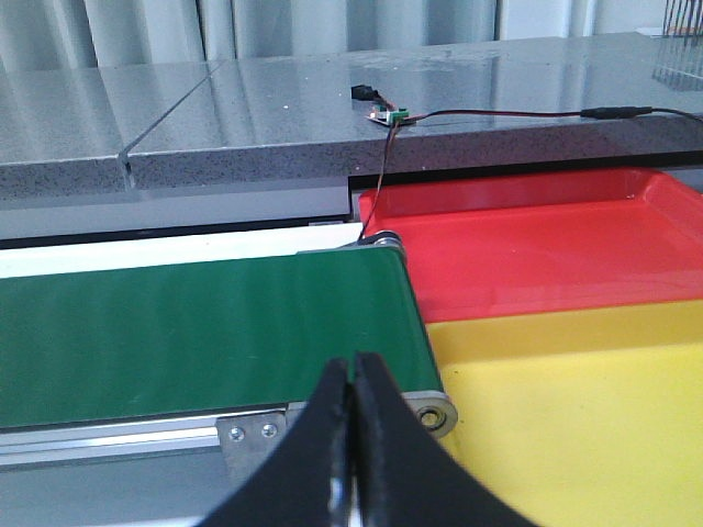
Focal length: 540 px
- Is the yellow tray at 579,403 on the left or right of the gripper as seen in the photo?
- Right.
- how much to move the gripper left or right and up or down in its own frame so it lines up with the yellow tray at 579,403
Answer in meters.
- Right 0.139 m, down 0.137 m.
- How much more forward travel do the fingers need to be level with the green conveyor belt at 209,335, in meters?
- 0.175 m.
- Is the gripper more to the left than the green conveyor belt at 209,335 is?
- No.
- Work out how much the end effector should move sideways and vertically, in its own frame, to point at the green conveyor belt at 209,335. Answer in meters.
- Left 0.084 m, down 0.083 m.
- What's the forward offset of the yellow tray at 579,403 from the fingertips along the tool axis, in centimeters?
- 18.7 cm.
